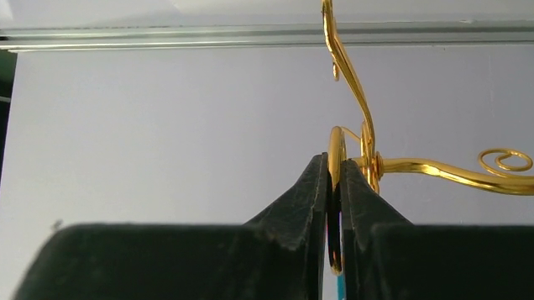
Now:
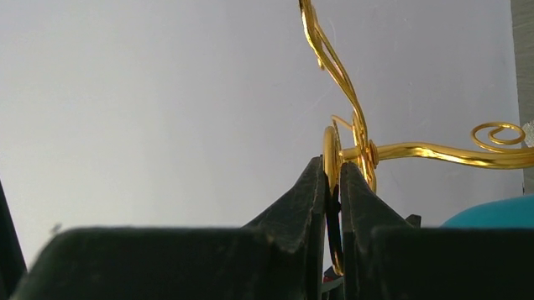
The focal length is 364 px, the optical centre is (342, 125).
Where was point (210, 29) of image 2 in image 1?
[241, 200]
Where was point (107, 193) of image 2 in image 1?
out of view
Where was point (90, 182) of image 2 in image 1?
out of view
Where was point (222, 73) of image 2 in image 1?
hidden
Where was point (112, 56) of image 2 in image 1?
[134, 213]
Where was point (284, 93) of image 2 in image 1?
hidden
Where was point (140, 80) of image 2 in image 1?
hidden
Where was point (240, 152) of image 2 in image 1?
out of view
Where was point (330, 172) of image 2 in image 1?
on the gripper
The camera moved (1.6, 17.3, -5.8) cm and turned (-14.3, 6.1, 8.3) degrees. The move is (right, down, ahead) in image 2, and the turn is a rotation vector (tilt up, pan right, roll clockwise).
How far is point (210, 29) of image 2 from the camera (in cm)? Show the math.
Same point in image 1: (241, 200)
Lens distortion: small
Without the rotation = (241, 200) rotated by (14.3, -6.1, -8.3) degrees = (207, 126)
Shift in y = 126 − 29 = 97 px
Pixels from centre = 126 − 125 = 1 px
Depth = (focal length × move down − pixels from centre × move ahead) ÷ shift = (364 × 17.3 − 1 × (-5.8)) ÷ 97 = (6297.2 − (-5.8)) ÷ 97 = 6303 ÷ 97 = 65.0 cm
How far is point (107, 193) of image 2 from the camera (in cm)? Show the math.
Same point in image 1: out of view, so can't triangulate
Estimated depth ≈ 67.6 cm
